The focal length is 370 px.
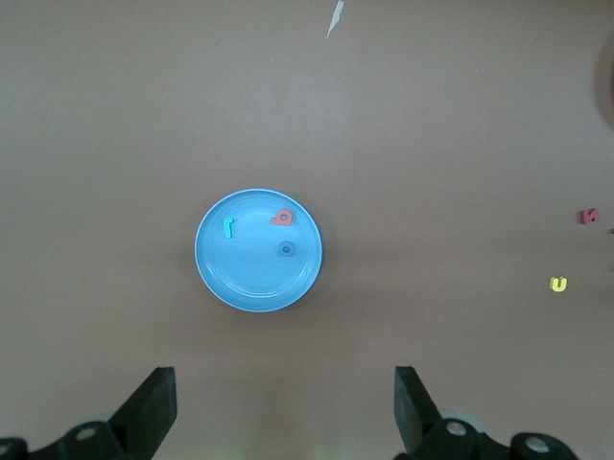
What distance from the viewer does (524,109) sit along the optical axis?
0.574m

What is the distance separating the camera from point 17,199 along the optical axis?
0.579m

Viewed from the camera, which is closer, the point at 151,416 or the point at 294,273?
the point at 151,416

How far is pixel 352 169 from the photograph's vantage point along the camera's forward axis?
0.585m

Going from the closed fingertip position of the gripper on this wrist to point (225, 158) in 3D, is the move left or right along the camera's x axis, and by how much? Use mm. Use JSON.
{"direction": "left", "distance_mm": 120}

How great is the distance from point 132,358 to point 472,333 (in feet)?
1.924

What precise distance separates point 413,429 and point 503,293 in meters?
0.588

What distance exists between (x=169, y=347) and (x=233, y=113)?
0.402m

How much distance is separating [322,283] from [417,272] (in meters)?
0.159

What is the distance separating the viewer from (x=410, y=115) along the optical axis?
0.572m

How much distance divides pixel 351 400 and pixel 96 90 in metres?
0.653

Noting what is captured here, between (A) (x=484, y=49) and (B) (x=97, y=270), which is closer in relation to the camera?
(A) (x=484, y=49)

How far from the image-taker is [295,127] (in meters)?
0.571

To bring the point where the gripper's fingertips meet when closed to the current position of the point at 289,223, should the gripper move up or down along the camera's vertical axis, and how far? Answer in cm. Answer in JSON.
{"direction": "up", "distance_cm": 7.9}

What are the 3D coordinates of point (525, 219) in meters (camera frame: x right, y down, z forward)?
(0.354, -0.024, 0.608)

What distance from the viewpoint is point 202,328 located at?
626 mm

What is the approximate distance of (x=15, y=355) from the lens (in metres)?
0.625

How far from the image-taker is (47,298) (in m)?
0.609

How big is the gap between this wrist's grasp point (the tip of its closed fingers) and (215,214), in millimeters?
444

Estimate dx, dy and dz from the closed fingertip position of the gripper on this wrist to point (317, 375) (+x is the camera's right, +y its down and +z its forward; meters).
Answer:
(0.023, 0.184, 0.482)

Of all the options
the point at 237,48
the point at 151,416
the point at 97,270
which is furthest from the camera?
the point at 97,270

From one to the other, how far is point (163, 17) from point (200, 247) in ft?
1.124

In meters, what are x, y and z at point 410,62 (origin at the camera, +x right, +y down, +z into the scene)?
(0.151, -0.259, 0.557)

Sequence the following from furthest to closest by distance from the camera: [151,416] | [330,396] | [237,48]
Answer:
[330,396]
[237,48]
[151,416]

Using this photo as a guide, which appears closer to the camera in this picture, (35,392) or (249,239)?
(249,239)

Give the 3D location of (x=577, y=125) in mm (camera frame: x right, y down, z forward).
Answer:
(421, -172, 580)

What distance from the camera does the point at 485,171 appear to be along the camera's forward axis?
1.938 ft
